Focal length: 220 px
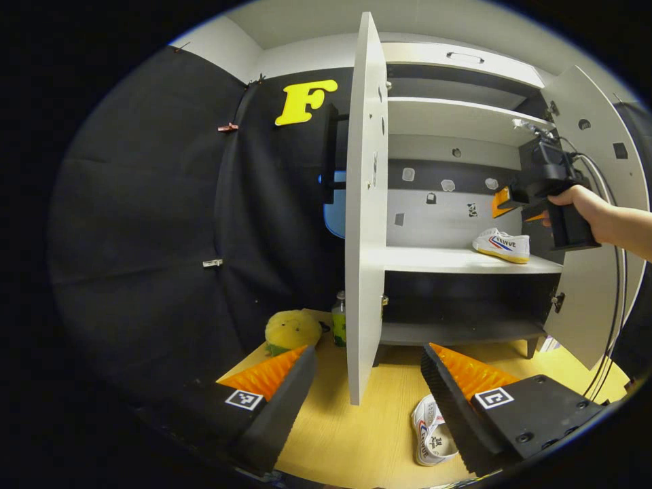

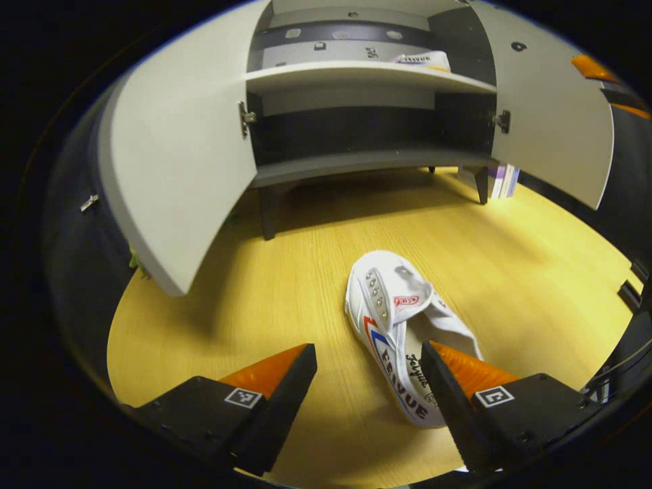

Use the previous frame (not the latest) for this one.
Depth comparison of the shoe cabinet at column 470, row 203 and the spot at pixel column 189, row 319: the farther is the spot at pixel column 189, row 319.
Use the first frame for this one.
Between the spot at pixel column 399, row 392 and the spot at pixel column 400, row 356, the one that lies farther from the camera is the spot at pixel column 400, row 356.
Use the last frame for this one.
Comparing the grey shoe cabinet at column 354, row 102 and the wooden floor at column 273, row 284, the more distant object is the grey shoe cabinet.
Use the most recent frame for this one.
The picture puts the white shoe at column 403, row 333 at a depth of 148 millimeters.
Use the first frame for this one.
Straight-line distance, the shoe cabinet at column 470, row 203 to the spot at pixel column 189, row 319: 1186 millimeters.
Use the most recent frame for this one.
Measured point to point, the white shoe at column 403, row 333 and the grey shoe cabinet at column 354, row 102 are 592 millimeters apart.
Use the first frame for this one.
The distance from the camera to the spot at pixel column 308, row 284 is 904 millimeters.
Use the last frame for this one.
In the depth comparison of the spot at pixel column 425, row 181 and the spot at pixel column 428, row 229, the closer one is the spot at pixel column 428, row 229.
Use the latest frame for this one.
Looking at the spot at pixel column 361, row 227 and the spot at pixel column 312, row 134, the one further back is the spot at pixel column 312, row 134.
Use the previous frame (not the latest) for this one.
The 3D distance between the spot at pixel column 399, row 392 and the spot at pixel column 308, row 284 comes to 612 millimeters.
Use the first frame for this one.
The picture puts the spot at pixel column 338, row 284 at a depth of 875 millimeters.
